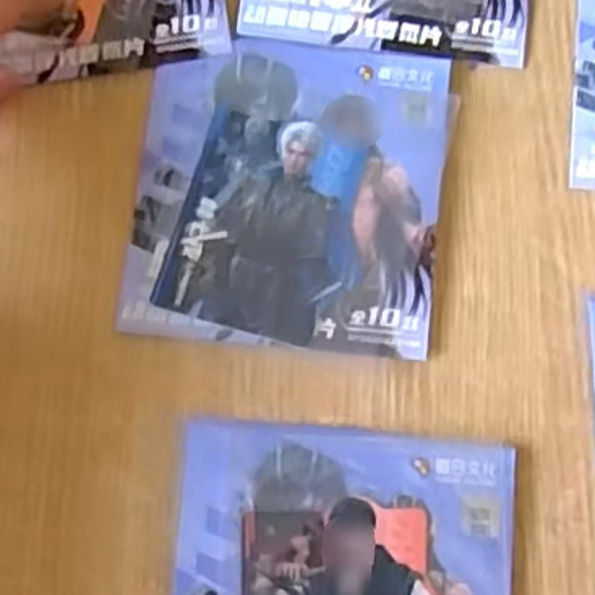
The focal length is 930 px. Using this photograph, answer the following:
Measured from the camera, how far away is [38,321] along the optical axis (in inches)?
15.26

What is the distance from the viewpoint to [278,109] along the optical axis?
40.5cm

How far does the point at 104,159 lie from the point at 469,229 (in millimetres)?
160

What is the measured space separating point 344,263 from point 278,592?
13.3cm

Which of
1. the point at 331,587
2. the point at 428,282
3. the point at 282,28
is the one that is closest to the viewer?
the point at 331,587

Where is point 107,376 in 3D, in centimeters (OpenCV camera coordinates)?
(-7.7, 3.3, 38.1)

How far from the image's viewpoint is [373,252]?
0.384m

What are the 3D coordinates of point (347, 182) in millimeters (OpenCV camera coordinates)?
(21, -48, 393)

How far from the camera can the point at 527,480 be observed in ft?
1.198

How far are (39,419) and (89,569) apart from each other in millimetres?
64

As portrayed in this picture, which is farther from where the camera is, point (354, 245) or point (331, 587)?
point (354, 245)

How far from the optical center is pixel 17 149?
1.348 feet

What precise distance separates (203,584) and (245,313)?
10.8cm

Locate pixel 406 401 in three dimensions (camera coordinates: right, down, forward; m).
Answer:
(0.045, 0.043, 0.376)

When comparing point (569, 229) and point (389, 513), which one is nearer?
point (389, 513)

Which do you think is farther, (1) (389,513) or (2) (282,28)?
(2) (282,28)

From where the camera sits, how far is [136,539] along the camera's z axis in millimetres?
364

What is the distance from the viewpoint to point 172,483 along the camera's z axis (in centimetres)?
36.7

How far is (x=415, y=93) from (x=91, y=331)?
172 millimetres

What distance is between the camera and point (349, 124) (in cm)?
40.0

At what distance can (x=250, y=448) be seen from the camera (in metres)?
0.365

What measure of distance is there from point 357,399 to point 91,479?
111 mm

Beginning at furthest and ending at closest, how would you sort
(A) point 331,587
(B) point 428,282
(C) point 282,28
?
1. (C) point 282,28
2. (B) point 428,282
3. (A) point 331,587
